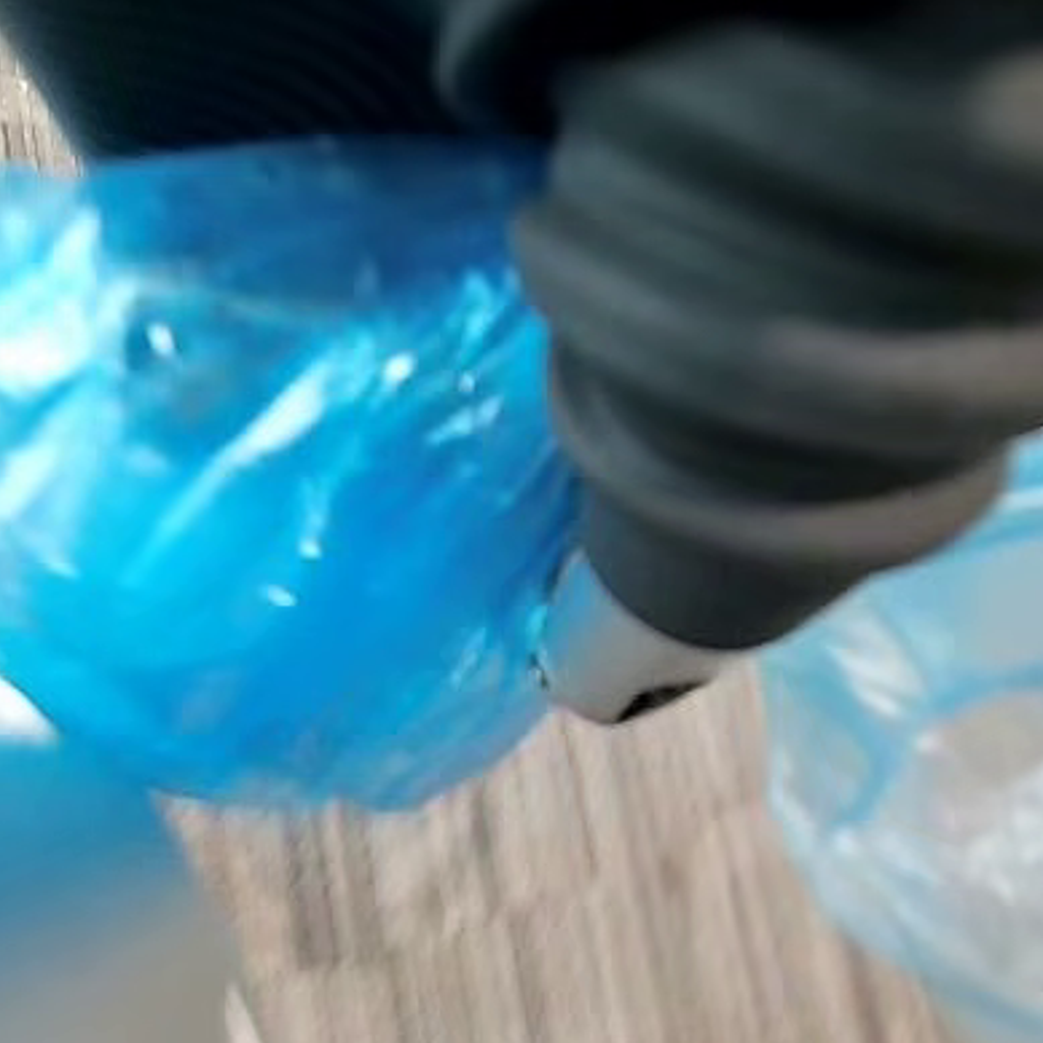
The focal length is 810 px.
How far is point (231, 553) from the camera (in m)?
0.09
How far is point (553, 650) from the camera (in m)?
0.10
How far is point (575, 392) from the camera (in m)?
0.07
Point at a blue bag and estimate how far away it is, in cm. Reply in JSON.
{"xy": [186, 433], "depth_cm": 8.7}
